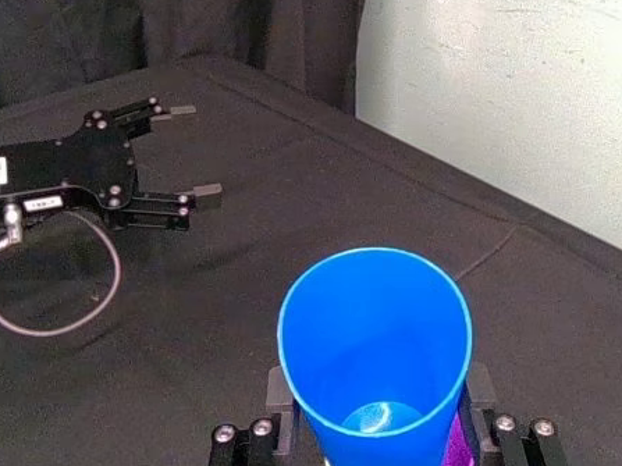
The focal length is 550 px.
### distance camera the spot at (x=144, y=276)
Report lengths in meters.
approx. 0.462 meters

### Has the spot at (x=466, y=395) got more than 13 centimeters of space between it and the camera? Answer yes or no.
yes

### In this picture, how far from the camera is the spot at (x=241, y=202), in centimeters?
approx. 53.8 centimeters

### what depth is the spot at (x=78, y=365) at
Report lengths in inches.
approx. 15.5 inches

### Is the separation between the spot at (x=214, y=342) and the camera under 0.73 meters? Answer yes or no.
yes

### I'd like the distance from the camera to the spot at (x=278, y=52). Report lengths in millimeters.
approx. 900 millimeters

